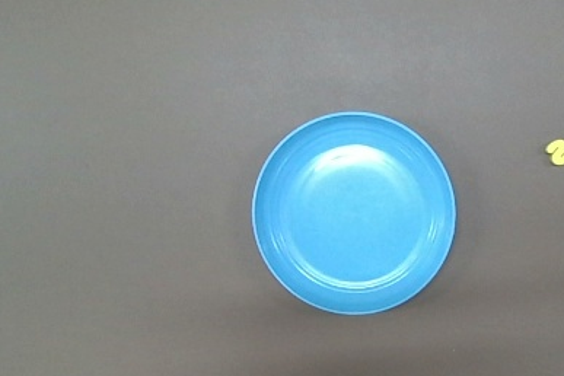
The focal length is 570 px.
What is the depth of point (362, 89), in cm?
55.3
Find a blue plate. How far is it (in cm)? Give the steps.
Location: (353, 209)
Endpoints: (252, 213), (455, 213)
Size in the image = 455 - 252 = 203 px
Real size ~ 19.7 cm
Depth = focal length * real size / size in the image = 570 * 19.7 / 203 = 55.3 cm
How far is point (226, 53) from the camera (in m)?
0.549
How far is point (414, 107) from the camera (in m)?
0.555
